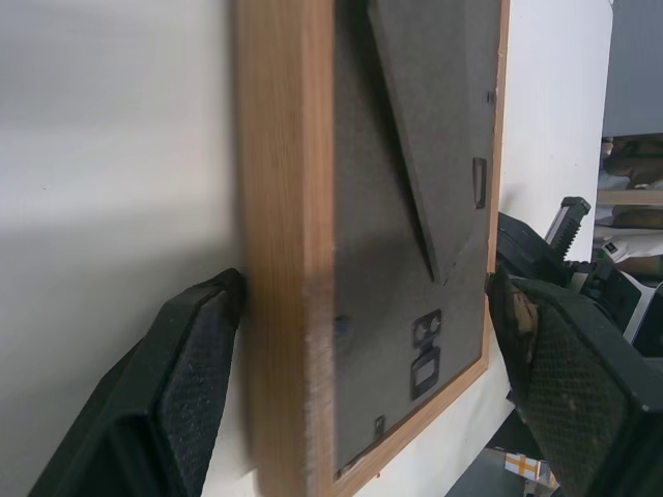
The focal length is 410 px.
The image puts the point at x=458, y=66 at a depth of 121 mm.
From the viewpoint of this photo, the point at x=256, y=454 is 102 mm away.
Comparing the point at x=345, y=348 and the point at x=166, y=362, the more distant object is the point at x=345, y=348.
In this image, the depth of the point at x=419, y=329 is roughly 134 mm.
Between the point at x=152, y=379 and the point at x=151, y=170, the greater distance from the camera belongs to the point at x=151, y=170.
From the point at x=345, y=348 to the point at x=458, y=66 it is 88 mm.
